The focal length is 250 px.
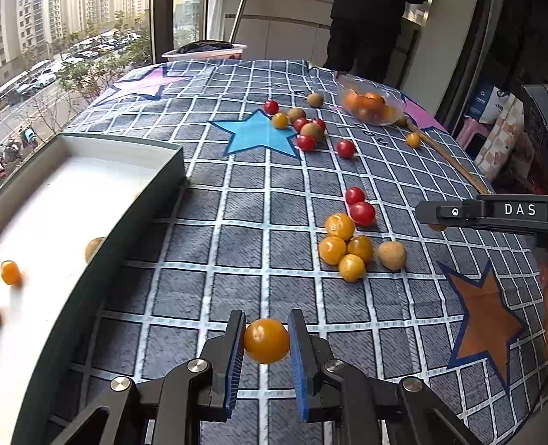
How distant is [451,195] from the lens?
0.295 metres

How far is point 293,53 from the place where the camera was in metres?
1.370

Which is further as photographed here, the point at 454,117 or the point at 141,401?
the point at 454,117

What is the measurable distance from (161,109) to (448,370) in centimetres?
46.9

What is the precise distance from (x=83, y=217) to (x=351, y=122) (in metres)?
0.389

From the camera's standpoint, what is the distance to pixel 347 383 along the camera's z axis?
64 millimetres

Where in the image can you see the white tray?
(50,201)

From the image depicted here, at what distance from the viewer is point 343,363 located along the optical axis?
0.245 ft

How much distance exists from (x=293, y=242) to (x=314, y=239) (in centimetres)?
1.9

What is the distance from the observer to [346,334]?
0.157 metres

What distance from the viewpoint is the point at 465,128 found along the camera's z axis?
1.302m

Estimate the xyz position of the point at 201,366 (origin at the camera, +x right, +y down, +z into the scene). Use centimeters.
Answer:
(-2.4, 4.7, 7.1)

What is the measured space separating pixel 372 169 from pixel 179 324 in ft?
0.867

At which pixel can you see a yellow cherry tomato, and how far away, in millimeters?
(266, 341), 101 millimeters

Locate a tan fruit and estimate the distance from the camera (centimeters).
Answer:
[391,255], 18.6 centimeters

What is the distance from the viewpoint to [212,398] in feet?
0.201

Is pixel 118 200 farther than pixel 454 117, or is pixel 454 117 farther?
pixel 454 117

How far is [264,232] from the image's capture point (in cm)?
20.7

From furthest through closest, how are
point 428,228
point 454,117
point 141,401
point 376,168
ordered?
point 454,117 → point 376,168 → point 428,228 → point 141,401

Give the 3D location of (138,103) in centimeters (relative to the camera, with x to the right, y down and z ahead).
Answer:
(-23.2, -21.5, 36.5)
